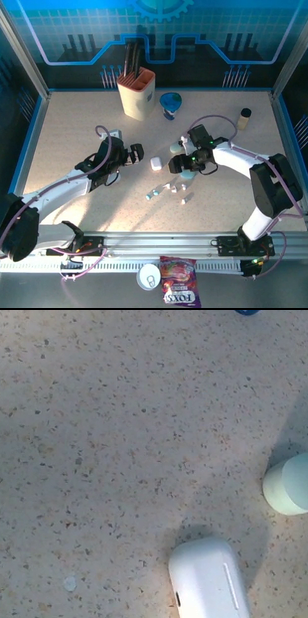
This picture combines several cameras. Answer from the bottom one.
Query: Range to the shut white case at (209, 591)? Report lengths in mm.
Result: ~224 mm
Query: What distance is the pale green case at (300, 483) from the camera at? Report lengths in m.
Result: ~0.28 m
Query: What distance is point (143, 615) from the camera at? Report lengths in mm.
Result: ~224 mm
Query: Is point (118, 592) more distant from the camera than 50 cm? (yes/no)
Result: no
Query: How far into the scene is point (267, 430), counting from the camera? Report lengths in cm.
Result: ~32 cm
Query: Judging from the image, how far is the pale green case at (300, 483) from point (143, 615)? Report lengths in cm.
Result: ~14 cm
